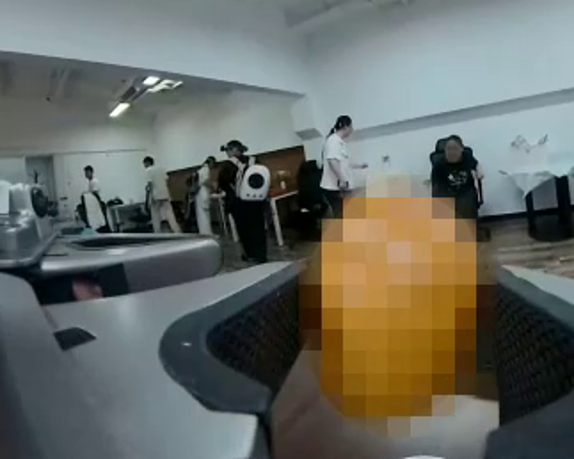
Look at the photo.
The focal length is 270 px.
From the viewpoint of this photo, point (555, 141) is 76.8 in away.
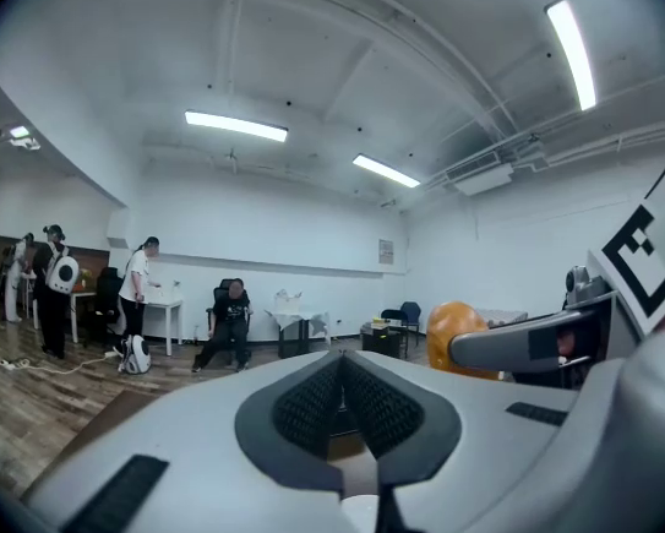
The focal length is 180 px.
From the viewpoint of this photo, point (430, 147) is 105.2 in away.
